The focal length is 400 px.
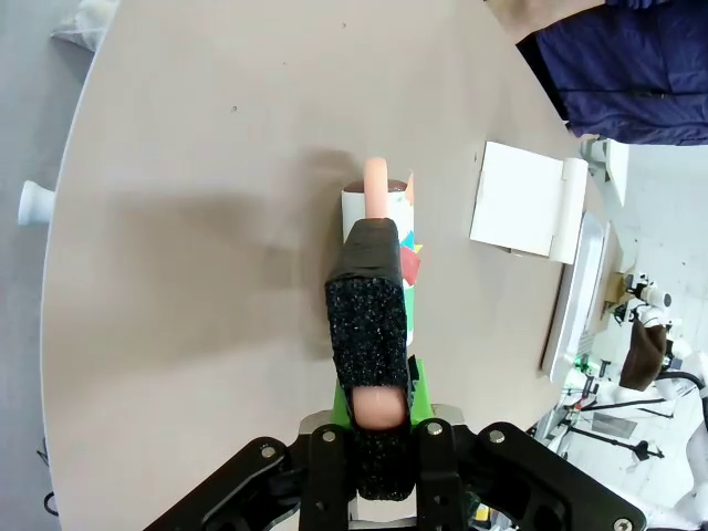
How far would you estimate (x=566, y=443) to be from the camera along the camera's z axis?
2.500 metres

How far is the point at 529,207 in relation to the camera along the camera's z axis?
1.236 ft

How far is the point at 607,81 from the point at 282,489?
0.630 metres

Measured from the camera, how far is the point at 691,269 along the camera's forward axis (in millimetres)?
2847

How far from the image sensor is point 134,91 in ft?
0.462

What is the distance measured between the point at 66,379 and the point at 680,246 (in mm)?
4264

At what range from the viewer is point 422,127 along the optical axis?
0.293 meters

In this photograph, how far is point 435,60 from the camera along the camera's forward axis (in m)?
0.286

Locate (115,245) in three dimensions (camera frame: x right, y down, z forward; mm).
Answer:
(-109, -18, 153)

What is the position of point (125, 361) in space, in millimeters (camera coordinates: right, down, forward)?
(-113, 36, 166)

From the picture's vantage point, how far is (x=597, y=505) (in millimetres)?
71

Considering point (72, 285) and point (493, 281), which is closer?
point (72, 285)

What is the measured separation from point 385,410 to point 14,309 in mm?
909

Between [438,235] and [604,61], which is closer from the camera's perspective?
[438,235]

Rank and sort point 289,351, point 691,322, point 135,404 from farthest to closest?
point 691,322 > point 289,351 > point 135,404

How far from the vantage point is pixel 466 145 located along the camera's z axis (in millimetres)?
347

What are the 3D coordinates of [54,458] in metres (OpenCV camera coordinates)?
(-0.150, 0.084, 0.141)

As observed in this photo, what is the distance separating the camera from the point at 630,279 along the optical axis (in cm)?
225.4

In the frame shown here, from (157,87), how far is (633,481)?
4443 mm

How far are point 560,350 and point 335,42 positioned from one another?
87.9 centimetres

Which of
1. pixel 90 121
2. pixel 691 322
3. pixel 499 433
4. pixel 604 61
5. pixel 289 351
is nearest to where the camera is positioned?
pixel 499 433

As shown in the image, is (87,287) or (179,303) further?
(179,303)

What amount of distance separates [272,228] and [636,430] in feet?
12.158
